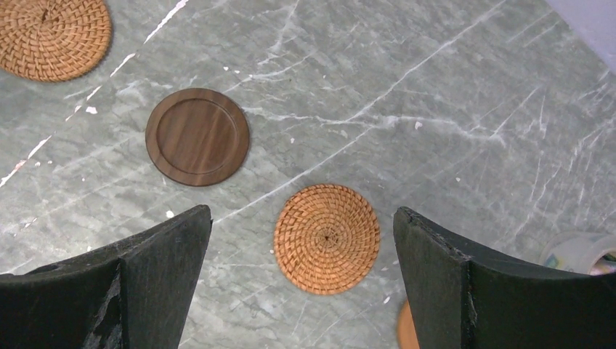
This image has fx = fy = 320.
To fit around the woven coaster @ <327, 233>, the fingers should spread 10.6 centimetres.
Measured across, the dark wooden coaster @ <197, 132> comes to 9.0 centimetres.
